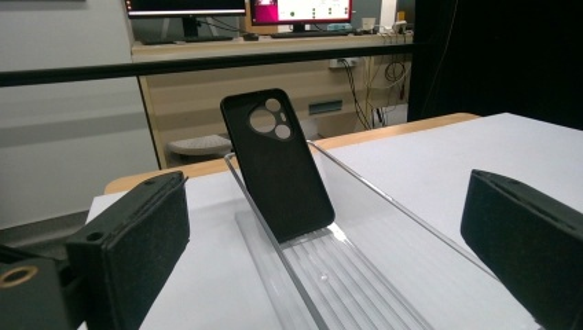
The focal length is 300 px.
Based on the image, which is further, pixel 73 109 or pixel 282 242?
pixel 73 109

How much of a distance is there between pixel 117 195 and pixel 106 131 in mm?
1063

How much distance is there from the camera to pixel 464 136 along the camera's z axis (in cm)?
53.9

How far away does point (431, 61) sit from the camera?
4.820ft

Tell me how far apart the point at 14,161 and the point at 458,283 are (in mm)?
1575

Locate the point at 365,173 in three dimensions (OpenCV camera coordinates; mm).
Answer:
(102, 13, 420)

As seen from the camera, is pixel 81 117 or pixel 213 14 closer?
pixel 81 117

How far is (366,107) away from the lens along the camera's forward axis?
5.882 feet

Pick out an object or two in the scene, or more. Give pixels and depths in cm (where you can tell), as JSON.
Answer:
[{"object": "clear tray", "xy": [384, 200]}, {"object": "phone case", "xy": [278, 165], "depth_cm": 31.5}]

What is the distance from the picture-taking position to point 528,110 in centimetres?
134.2

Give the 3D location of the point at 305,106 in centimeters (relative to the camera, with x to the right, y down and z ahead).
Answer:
(7.5, -32.0, 165.3)

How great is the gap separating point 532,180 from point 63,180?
157.9cm

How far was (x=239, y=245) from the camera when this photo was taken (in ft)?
0.976

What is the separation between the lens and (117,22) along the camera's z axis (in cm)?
113.4

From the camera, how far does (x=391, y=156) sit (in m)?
0.471

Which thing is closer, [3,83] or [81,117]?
[3,83]

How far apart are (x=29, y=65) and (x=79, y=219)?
0.676 metres

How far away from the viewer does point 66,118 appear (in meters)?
1.197
